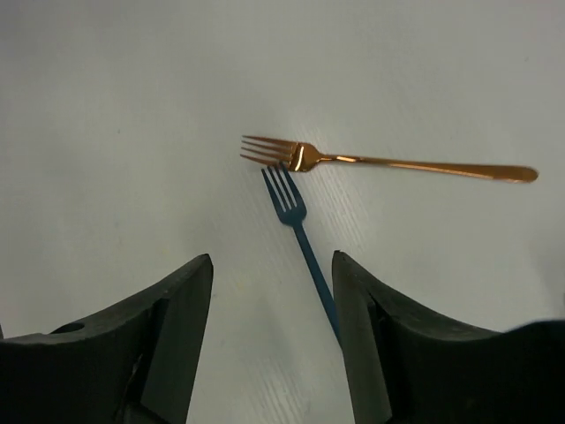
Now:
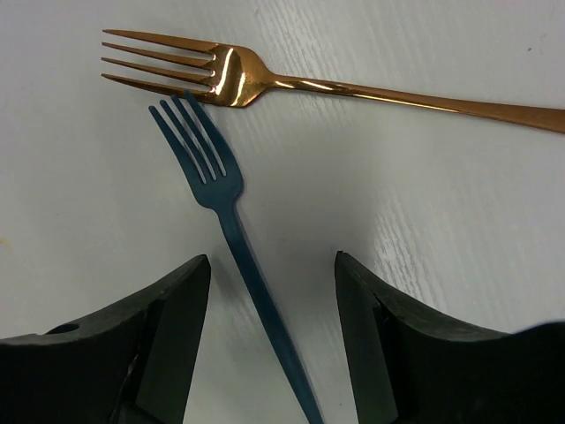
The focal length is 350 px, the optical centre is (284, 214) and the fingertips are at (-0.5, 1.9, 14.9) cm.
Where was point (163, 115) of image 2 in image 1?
[267, 173]
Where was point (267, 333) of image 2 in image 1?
[320, 299]
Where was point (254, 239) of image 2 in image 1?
[314, 243]
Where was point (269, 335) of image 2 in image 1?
[322, 300]
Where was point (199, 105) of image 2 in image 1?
[285, 170]
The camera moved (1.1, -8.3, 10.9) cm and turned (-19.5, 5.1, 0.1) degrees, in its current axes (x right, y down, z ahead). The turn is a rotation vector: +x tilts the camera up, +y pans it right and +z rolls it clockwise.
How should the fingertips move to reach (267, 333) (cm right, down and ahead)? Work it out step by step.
In image 1: (320, 299)
Lens distortion: small
With the camera's turn undone = (320, 299) rotated by (19.5, -5.1, -0.1) degrees = (288, 178)
Shift in y = 178 − 333 = -155 px
Pixels from centre = 178 − 214 = -36 px
Depth = (focal length × move down − pixels from centre × move ahead) ÷ shift = (350 × (-8.3) − (-36) × 10.9) ÷ (-155) = (-2905 − (-392.4)) ÷ (-155) = -2512.6 ÷ (-155) = 16.2 cm
Right of the camera = (x − centre x) × depth ÷ focal length = (267 − 284) × 16.2 ÷ 350 = -0.8 cm
Down from the camera = (y − centre y) × depth ÷ focal length = (333 − 214) × 16.2 ÷ 350 = 5.5 cm
From the fingertips = (right, down, depth) − fingertips = (-0.8, 5.5, 16.2) − (-0.5, 1.9, 14.9) = (-0.3, 3.6, 1.3) cm
If I closed now, would that point be between the fingertips? no
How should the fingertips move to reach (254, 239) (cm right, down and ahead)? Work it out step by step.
In image 1: (314, 243)
Lens distortion: small
With the camera's turn undone = (314, 243) rotated by (19.5, -5.1, -0.1) degrees = (283, 122)
Shift in y = 122 − 239 = -117 px
Pixels from centre = 122 − 214 = -92 px
Depth = (focal length × move down − pixels from centre × move ahead) ÷ shift = (350 × (-8.3) − (-92) × 10.9) ÷ (-117) = (-2905 − (-1002.8)) ÷ (-117) = -1902.2 ÷ (-117) = 16.3 cm
Right of the camera = (x − centre x) × depth ÷ focal length = (254 − 284) × 16.3 ÷ 350 = -1.4 cm
Down from the camera = (y − centre y) × depth ÷ focal length = (239 − 214) × 16.3 ÷ 350 = 1.2 cm
From the fingertips = (right, down, depth) − fingertips = (-1.4, 1.2, 16.3) − (-0.5, 1.9, 14.9) = (-0.9, -0.7, 1.4) cm
If I closed now, would that point be between the fingertips? maybe
